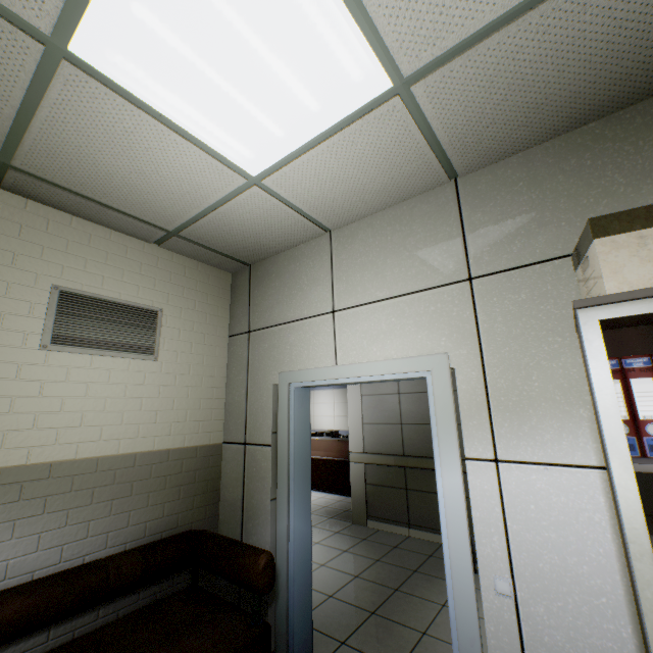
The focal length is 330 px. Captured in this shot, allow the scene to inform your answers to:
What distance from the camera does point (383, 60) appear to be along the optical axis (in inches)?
54.2

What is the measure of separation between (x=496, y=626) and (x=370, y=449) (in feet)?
13.4

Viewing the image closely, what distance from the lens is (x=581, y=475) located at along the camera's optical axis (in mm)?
1469

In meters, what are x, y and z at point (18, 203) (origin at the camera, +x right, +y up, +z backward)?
(-2.02, 0.81, -2.14)

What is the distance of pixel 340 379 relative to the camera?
237cm

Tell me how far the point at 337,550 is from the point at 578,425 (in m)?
4.08

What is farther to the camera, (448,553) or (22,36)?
(448,553)

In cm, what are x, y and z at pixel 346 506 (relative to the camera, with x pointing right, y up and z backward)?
(39, -357, -646)

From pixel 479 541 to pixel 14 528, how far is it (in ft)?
8.47

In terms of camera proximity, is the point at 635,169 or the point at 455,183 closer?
the point at 635,169

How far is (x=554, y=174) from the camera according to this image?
1.75m

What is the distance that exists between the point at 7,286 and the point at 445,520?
9.68ft

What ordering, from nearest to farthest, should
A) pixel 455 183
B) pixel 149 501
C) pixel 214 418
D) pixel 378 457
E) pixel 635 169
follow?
pixel 635 169
pixel 455 183
pixel 149 501
pixel 214 418
pixel 378 457

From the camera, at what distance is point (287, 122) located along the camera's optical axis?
5.41ft

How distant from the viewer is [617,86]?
4.91 feet

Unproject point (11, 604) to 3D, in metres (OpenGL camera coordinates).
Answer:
(-1.68, -1.48, -1.74)

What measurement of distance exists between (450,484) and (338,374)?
3.19 ft

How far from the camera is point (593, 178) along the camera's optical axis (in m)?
1.64

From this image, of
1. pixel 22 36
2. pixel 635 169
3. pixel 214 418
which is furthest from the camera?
pixel 214 418

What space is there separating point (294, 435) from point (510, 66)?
2.50 metres

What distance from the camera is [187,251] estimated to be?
9.67 feet

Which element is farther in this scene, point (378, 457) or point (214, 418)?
point (378, 457)

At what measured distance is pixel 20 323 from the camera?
2.05m
